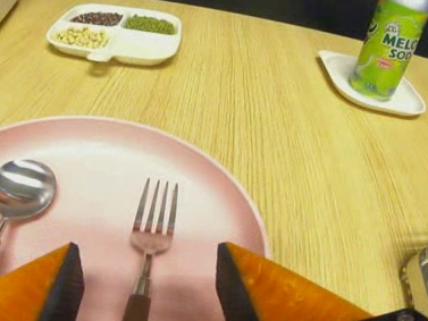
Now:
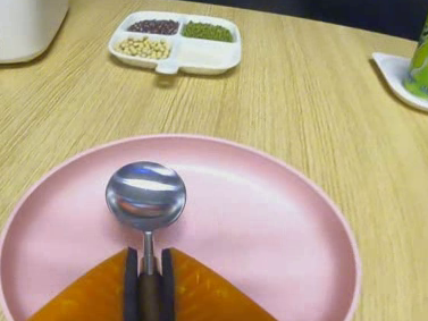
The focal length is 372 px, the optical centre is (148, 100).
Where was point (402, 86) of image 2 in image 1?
[347, 84]
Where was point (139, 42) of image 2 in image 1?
[78, 32]
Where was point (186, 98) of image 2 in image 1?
[117, 86]
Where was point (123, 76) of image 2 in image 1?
[57, 64]
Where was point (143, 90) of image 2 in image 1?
[75, 77]
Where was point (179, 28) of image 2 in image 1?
[122, 21]
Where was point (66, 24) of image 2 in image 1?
[12, 14]
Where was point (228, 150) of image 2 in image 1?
[142, 135]
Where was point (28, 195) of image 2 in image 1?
out of view
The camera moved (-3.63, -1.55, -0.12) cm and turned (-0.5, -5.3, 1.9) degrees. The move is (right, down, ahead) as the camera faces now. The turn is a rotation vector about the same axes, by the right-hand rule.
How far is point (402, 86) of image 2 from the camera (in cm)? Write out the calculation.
Same point in image 1: (347, 84)
Lens distortion: too large to triangulate
Depth ~ 38.6 cm
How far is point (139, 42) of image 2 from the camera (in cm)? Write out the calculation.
Same point in image 1: (78, 32)
Lens distortion: too large to triangulate
Depth ~ 44.5 cm
